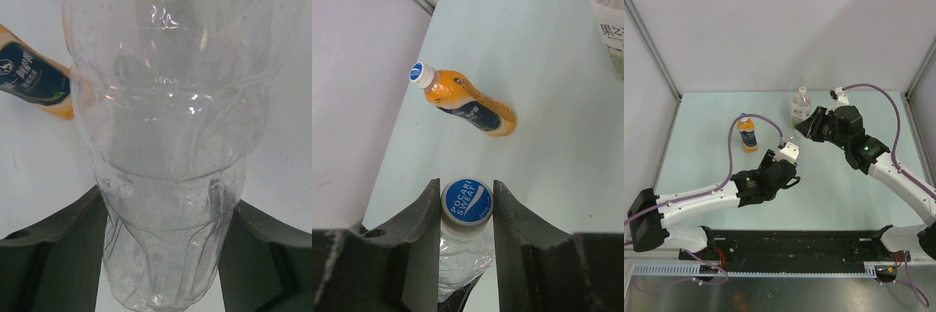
[INFO] nearest to cam (the point at (x=42, y=38)|the point at (x=268, y=55)): The point at (x=268, y=55)
[INFO] the point at (x=270, y=259) distance from lens: 6.5 cm
[INFO] farther one between the point at (x=225, y=122) and the point at (x=52, y=55): The point at (x=52, y=55)
[INFO] depth to the point at (x=71, y=112): 35.4 cm
